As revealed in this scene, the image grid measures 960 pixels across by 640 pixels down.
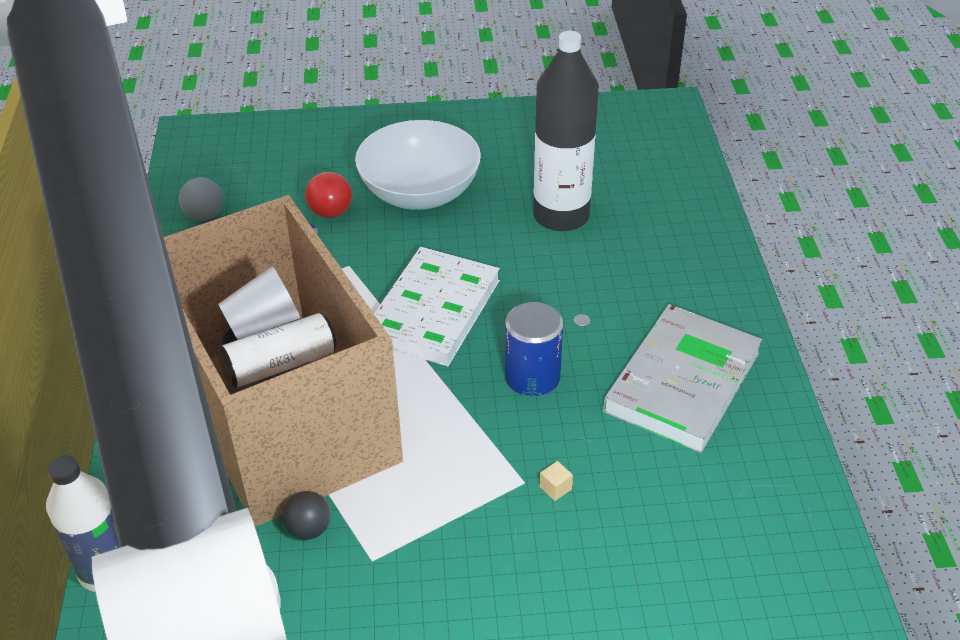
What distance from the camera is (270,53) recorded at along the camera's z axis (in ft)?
12.544

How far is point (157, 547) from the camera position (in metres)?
0.632

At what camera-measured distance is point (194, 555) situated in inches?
24.70

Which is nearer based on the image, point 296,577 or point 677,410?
point 296,577

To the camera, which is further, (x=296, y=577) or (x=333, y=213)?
(x=333, y=213)

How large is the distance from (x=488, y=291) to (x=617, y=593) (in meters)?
0.511

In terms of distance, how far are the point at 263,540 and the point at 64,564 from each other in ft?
2.264

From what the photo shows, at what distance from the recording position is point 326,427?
4.410 ft

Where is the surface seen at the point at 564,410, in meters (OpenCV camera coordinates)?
(0.110, 0.118, 1.520)

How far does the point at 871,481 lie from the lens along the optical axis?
255.3 cm

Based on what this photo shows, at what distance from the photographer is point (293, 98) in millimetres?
3636

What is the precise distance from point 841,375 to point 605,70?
141.0 cm

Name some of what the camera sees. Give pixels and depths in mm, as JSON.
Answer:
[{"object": "book", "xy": [436, 304], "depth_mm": 1627}, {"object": "bottle", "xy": [565, 138], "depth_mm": 1655}]

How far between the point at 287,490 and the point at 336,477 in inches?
2.52

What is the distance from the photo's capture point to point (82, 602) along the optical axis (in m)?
1.323

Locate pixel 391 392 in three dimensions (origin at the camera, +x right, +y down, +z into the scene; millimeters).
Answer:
(-104, 85, 1364)

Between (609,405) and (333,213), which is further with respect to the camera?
(333,213)

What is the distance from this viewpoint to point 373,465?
1.434m
